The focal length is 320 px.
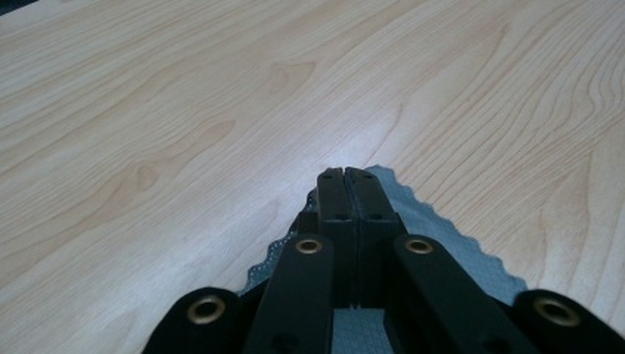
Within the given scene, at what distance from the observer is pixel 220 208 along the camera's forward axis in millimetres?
168

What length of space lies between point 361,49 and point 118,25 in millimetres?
172

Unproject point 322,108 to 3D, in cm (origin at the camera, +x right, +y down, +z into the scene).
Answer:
(0.6, -4.2, 19.7)

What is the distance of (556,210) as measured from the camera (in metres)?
0.171

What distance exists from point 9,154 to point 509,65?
0.312 meters

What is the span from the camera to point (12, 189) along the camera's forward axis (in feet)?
0.558

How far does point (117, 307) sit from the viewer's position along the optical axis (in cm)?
14.7

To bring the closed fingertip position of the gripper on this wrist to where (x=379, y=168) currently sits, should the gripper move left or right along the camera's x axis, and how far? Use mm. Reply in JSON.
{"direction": "right", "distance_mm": 28}

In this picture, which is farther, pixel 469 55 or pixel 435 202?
pixel 469 55

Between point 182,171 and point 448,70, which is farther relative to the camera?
point 448,70

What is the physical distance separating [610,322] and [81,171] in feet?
0.906

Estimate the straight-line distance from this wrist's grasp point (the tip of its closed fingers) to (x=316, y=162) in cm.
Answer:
6.9

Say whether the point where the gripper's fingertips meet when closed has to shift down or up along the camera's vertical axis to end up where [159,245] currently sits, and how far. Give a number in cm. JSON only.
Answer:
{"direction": "down", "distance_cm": 2.7}

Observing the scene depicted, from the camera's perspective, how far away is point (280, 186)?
17.4 centimetres

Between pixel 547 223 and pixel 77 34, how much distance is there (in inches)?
12.43

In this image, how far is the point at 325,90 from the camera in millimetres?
203

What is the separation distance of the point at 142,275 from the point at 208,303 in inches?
4.48

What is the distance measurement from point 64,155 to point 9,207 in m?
0.036

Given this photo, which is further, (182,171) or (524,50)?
(524,50)

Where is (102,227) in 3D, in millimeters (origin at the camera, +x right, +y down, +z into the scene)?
(-107, 26, 162)

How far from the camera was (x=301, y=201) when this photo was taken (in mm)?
170

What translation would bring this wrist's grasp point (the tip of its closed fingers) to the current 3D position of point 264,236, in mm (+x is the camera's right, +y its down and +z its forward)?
(-34, 23, 48)

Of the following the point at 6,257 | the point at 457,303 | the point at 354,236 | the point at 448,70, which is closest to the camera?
the point at 457,303

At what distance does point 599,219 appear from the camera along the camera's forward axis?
0.554 ft

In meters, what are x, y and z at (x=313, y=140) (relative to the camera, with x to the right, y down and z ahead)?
(0.000, -0.021, 0.186)

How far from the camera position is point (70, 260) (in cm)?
15.5

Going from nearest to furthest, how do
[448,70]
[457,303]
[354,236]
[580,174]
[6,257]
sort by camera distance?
1. [457,303]
2. [354,236]
3. [6,257]
4. [580,174]
5. [448,70]
